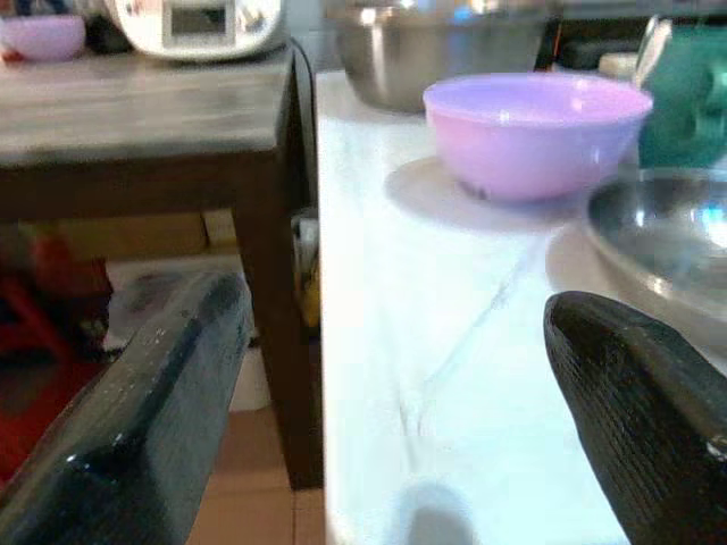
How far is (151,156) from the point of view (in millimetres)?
462

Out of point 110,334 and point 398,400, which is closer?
point 398,400

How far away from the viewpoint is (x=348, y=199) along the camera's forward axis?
0.331 m

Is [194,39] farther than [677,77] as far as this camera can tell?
Yes

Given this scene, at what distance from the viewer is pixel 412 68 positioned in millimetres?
478

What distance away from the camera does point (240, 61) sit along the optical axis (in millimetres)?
774

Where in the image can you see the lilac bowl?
[534, 127]

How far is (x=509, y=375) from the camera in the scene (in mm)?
183

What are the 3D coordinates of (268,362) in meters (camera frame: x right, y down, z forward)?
(-0.146, 0.136, 0.685)

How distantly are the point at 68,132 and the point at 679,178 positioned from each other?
54.5 centimetres

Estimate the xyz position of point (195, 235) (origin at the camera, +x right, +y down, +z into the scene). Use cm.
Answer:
(-38.7, -8.1, 104.1)

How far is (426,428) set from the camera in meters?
0.162

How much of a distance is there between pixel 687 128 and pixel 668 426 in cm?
31.0

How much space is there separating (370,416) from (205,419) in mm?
100

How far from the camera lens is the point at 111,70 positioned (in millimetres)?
762

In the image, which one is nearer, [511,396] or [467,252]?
[511,396]

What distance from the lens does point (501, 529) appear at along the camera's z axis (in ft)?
0.435
